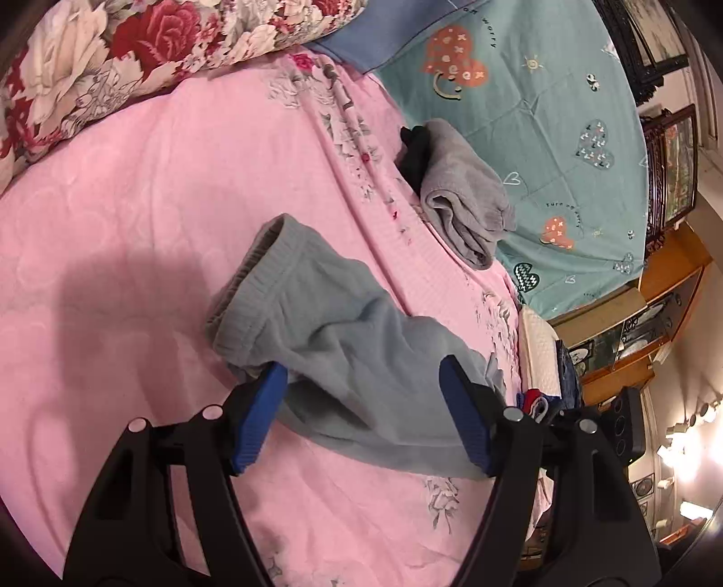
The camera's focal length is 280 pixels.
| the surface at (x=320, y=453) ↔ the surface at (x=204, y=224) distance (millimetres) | 160 |
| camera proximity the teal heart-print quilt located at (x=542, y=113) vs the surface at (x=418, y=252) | surface at (x=418, y=252) |
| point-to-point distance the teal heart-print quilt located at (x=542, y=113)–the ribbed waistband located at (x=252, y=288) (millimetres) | 702 |
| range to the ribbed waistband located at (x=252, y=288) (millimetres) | 129 |
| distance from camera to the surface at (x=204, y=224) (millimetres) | 153 |
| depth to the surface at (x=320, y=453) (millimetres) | 147 |
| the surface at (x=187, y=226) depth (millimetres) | 143 |
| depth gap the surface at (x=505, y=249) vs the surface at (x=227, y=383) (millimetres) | 663 |
